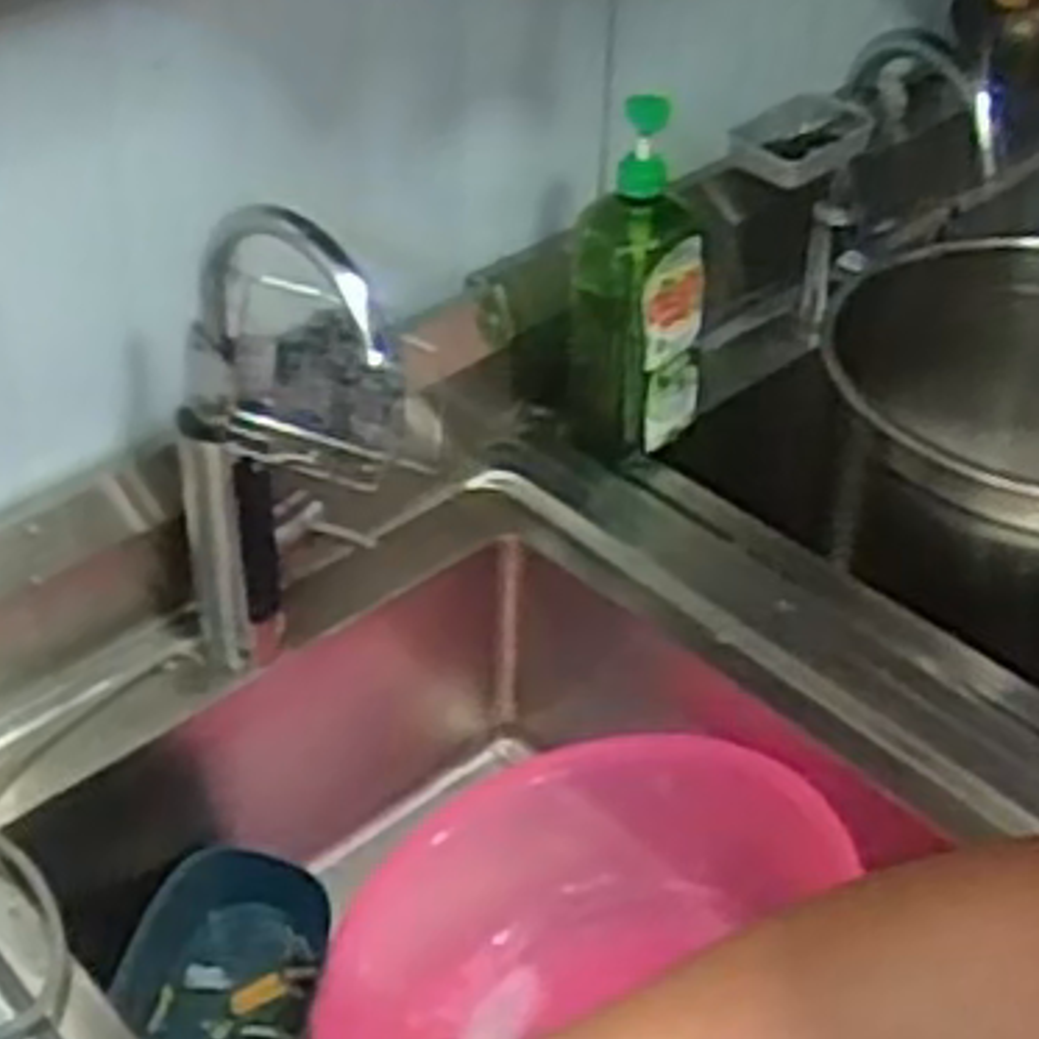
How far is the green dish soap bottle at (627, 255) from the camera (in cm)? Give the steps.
Opposite edges: (644, 94), (632, 457)
Physical size ≈ 26.9 cm
Size in pixels = √((644 − 632)² + (457 − 94)²) = 363 px
Focal length ≈ 1610 px
Depth = focal length × physical size ÷ size in pixels = 1610 × 26.9 ÷ 363 = 119.3 cm
